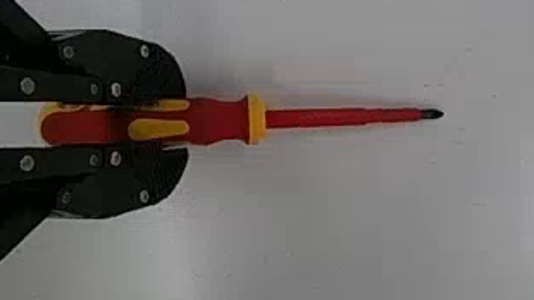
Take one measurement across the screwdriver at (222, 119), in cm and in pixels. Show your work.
Physical span ≈ 19.2 cm
Edge pixels: (40, 121), (438, 118)
Span in the image = √((438 - 40)² + (121 - 118)²) = 398 px
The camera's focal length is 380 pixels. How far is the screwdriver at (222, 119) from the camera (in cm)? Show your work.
Depth = focal length · physical span / span in the image = 380 · 19.2 / 398 = 18.3 cm
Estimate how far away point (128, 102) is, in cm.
14.8
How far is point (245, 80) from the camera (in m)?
0.194
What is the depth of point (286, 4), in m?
0.187
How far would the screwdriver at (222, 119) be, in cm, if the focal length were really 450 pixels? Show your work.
Depth = focal length · physical span / span in the image = 450 · 19.2 / 398 = 21.7 cm
